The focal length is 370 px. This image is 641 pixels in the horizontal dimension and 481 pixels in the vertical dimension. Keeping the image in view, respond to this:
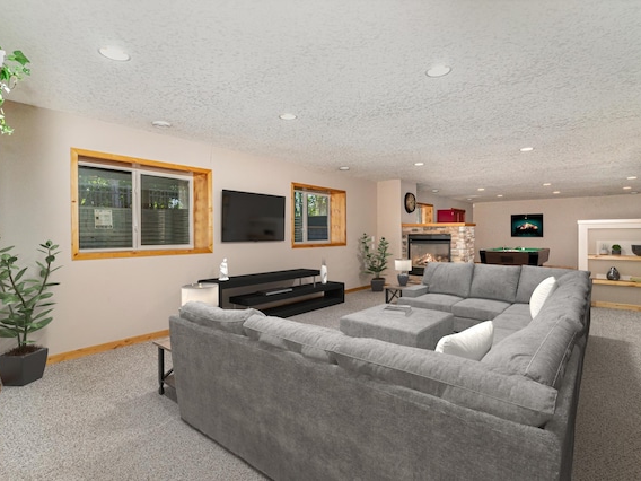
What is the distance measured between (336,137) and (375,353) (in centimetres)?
353

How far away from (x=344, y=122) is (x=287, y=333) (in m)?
2.79

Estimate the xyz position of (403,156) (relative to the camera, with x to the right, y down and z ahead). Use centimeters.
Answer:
(127, -128, 559)

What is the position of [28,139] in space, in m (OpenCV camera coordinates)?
(-2.69, -0.93, 3.50)

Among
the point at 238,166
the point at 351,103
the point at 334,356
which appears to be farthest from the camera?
the point at 238,166

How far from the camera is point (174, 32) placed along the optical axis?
2201 mm

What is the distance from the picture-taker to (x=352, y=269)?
24.9 ft

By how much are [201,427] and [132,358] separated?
6.07 feet

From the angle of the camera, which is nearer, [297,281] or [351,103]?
[351,103]

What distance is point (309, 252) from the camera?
662cm

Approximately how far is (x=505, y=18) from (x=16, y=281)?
14.3ft

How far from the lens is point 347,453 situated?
146cm

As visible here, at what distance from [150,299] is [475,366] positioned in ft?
13.3

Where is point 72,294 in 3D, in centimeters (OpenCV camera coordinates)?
(-249, 54, 379)

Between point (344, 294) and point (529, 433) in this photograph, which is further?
point (344, 294)

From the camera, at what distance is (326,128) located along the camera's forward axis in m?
4.14

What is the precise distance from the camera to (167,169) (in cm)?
470

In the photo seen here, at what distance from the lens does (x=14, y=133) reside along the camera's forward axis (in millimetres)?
3409

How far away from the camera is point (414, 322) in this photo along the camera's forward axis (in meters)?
3.35

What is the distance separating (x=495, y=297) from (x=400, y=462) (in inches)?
146

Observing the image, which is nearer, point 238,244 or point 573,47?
point 573,47

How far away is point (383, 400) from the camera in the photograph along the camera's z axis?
133 cm

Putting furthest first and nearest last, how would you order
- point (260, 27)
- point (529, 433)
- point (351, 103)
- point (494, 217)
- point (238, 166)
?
point (494, 217)
point (238, 166)
point (351, 103)
point (260, 27)
point (529, 433)
